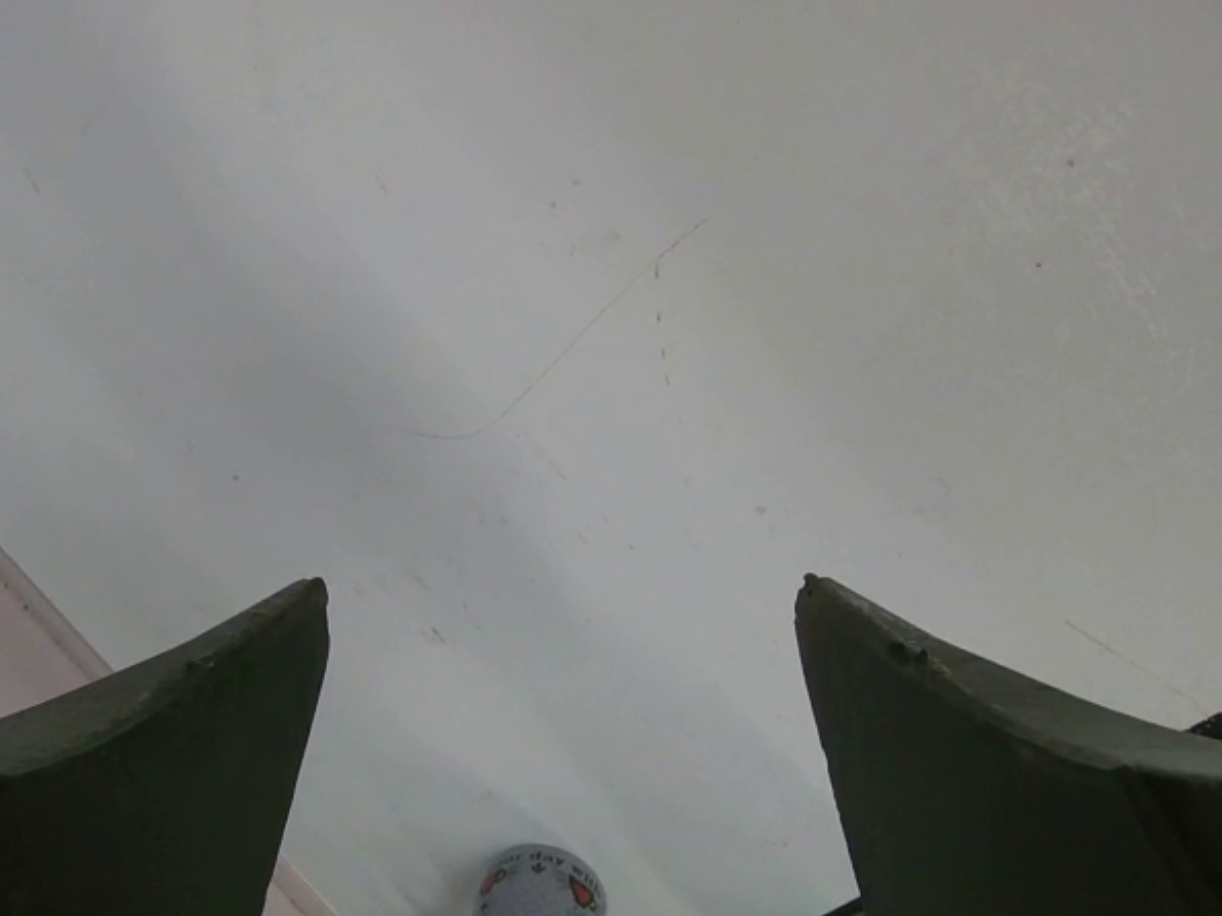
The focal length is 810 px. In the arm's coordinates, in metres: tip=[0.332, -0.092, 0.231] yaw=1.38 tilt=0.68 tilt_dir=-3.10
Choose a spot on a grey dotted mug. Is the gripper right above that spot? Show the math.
Grey dotted mug: at (535, 912)
Where the gripper would land: (657, 429)
Offset right in the picture: about -0.052 m
Offset up in the picture: about -0.232 m
Picture right, in the arm's axes = (cos(yaw), sin(yaw)) = (cos(1.38), sin(1.38)) = (0.190, 0.982)
Picture up, in the arm's axes = (-sin(yaw), cos(yaw)) = (-0.982, 0.190)
Move = offset right * picture right + offset up * picture up = -0.052 * (0.190, 0.982) + (-0.232) * (-0.982, 0.190) = (0.218, -0.095) m
Target = tip + move = (0.332, -0.092) + (0.218, -0.095) = (0.550, -0.187) m
Length of the move = sqrt(0.218^2 + (-0.095)^2) = 0.238 m
Lined up (within 0.02 m)? 0.238 >= 0.02, so no
